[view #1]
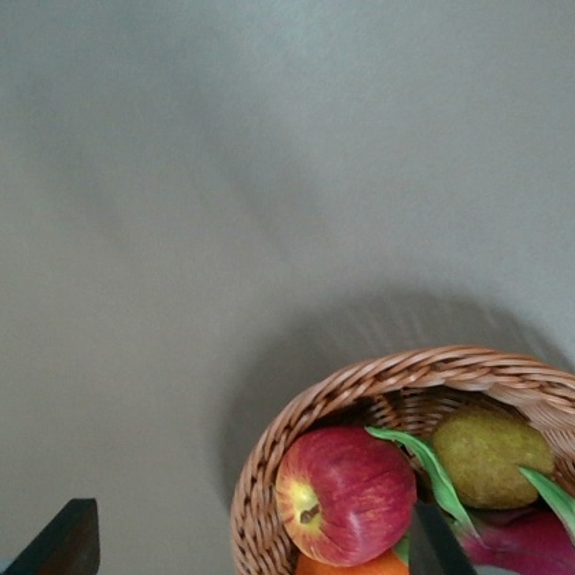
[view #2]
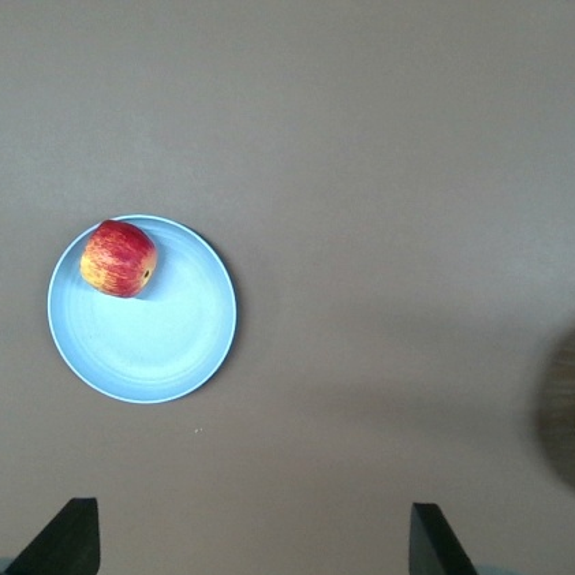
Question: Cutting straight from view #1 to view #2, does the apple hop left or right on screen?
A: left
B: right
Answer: A

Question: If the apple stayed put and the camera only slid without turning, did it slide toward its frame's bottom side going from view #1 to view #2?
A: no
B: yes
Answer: B

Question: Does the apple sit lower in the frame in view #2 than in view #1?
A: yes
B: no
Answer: B

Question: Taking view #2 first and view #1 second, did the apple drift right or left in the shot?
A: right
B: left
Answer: A

